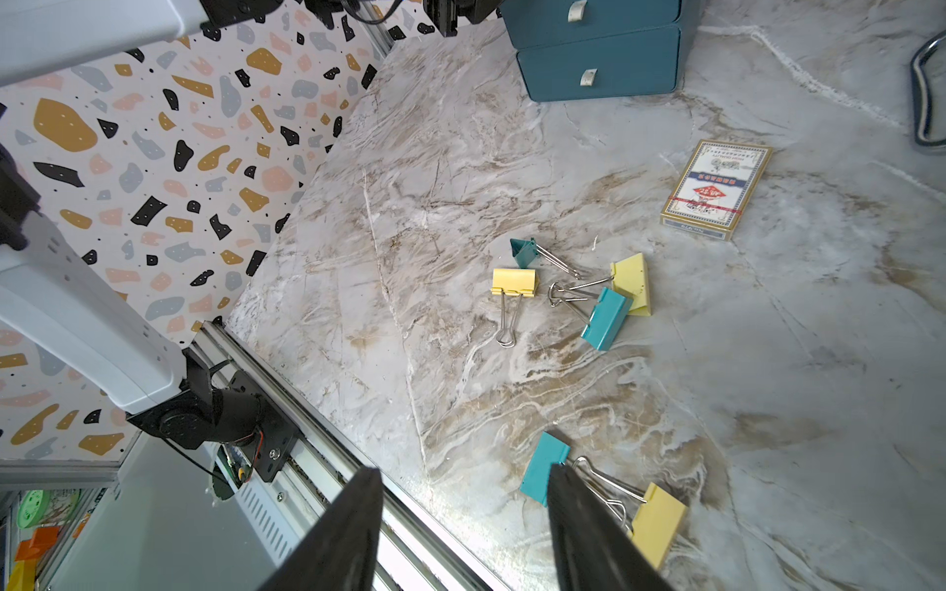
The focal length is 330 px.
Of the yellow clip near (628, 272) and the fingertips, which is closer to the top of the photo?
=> The yellow clip near (628, 272)
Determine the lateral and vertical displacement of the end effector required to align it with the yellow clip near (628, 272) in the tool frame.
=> 15.1cm to the right, 3.5cm down
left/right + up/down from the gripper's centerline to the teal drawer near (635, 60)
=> 18.3cm to the right, 14.0cm up
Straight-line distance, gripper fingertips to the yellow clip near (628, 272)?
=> About 27.5cm
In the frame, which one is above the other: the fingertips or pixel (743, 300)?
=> Pixel (743, 300)
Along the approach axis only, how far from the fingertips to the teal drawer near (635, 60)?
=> About 37.1cm
